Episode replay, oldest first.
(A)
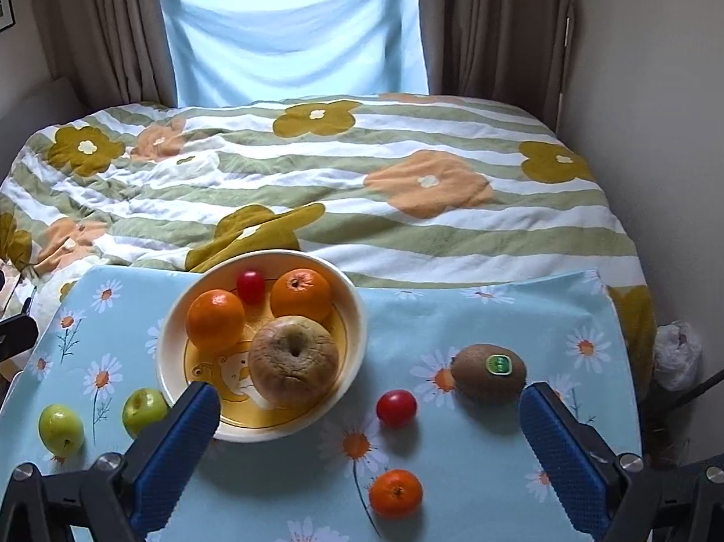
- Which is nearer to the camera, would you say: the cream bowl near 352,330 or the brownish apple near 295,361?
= brownish apple
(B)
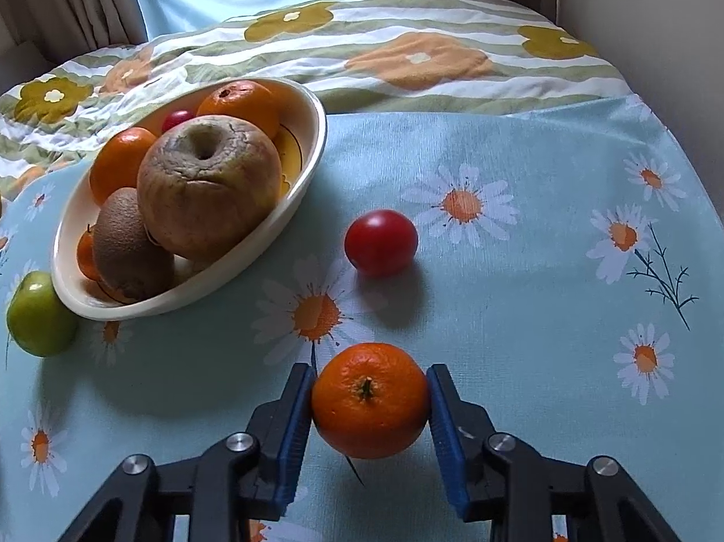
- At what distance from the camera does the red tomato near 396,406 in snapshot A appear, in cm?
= 26.6
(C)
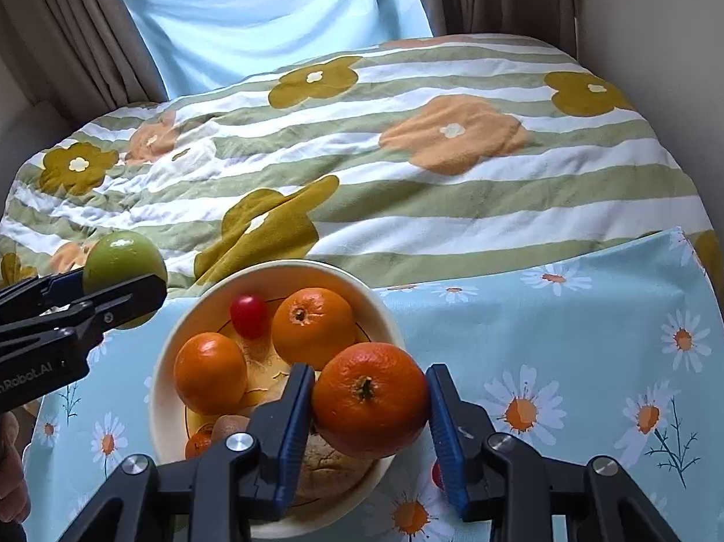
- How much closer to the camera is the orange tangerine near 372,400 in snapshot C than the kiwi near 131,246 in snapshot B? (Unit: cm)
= 4.4
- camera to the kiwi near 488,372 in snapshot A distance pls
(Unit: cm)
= 26.9
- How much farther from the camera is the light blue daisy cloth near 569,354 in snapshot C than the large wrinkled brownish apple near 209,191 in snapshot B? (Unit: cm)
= 9.2
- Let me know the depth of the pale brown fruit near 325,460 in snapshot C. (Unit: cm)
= 16.1
